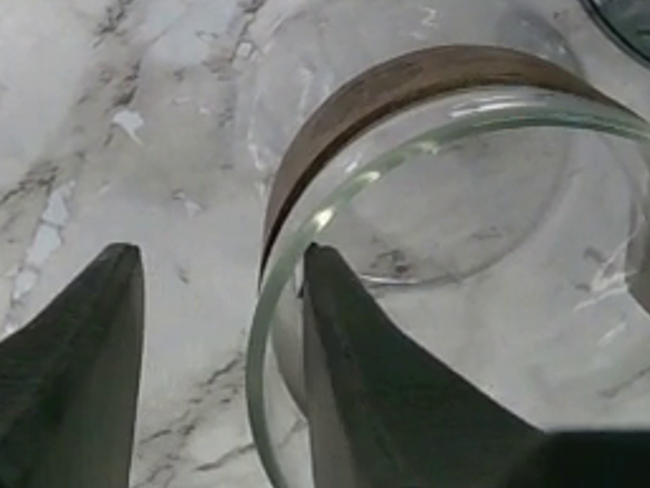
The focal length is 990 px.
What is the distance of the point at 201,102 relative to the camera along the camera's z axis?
0.823 feet

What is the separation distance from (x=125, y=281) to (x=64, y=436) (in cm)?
4.4

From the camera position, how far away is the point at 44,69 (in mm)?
246

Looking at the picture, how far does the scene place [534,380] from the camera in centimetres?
27.7

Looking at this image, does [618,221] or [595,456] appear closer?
[595,456]

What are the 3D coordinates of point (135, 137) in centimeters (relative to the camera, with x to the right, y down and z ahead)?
(-4.9, -2.8, 25.3)

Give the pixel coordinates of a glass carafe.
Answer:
[539, 284]

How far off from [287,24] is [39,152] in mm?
73

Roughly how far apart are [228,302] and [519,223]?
0.080 metres

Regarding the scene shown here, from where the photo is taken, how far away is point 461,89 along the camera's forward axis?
15.8cm

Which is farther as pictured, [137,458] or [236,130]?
[137,458]

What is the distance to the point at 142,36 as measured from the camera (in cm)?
24.4

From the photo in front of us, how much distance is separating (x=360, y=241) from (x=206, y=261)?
0.042 m

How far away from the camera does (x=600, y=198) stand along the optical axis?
0.257m

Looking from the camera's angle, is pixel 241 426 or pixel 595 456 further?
pixel 241 426

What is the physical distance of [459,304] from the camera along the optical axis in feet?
0.882

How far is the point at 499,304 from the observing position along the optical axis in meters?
0.269

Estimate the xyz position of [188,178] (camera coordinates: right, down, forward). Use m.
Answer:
(-0.036, -0.017, 0.258)
